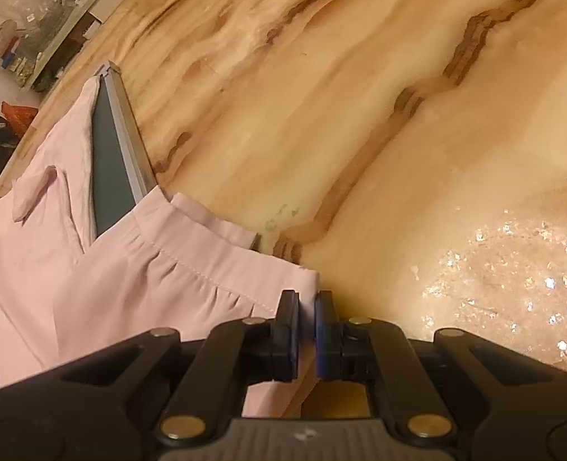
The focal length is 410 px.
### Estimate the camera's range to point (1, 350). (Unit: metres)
0.375m.

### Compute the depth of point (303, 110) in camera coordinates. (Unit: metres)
0.243m.

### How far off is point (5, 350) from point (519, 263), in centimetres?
46.9cm.

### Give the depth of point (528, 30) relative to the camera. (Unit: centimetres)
16.9cm.

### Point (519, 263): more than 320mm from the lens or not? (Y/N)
N.

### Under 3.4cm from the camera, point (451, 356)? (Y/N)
N.

